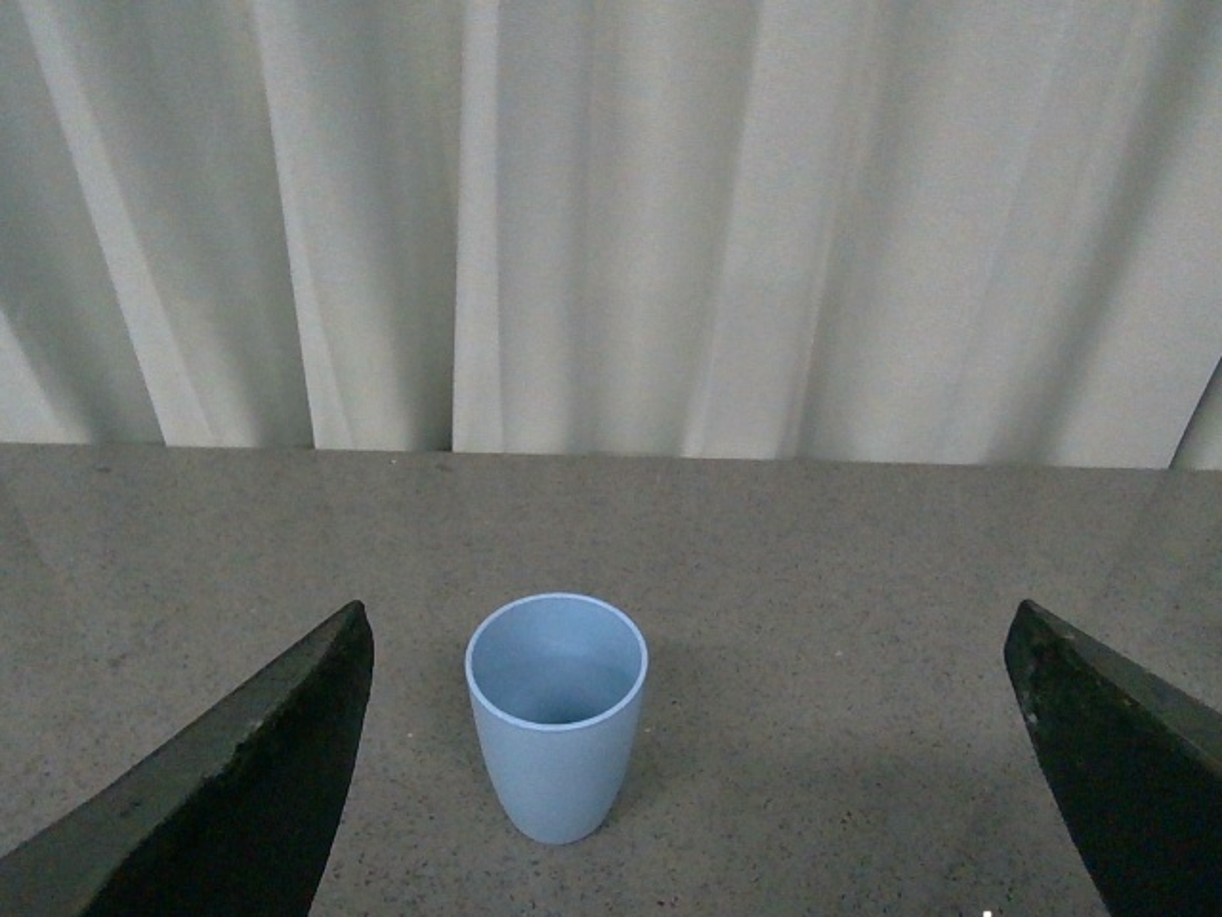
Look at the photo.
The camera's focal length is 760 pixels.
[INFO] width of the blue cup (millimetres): 67
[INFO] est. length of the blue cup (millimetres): 114
